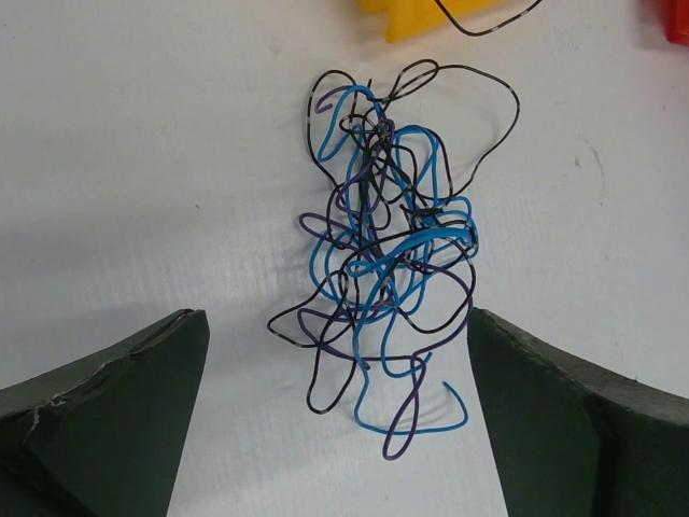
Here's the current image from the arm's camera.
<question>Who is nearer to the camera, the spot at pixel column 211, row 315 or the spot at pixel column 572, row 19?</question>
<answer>When the spot at pixel column 211, row 315 and the spot at pixel column 572, row 19 are compared by distance to the camera, the closer is the spot at pixel column 211, row 315.</answer>
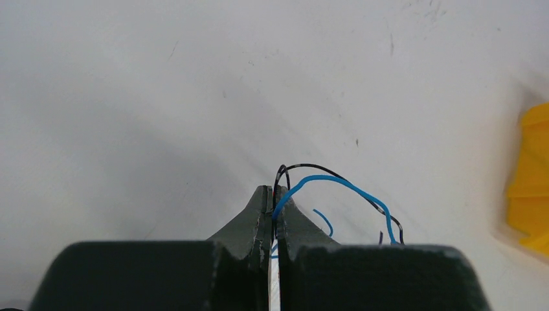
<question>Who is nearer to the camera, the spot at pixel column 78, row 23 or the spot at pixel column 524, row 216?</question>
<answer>When the spot at pixel column 78, row 23 and the spot at pixel column 524, row 216 are compared by distance to the camera, the closer is the spot at pixel column 78, row 23.</answer>
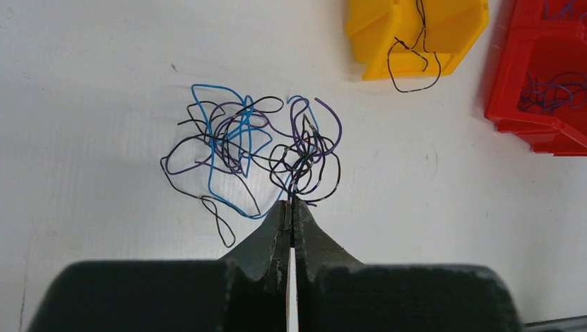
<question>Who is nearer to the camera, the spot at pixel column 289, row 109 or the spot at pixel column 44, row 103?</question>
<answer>When the spot at pixel column 289, row 109 and the spot at pixel column 44, row 103 are compared by distance to the camera, the closer is the spot at pixel column 44, row 103.</answer>
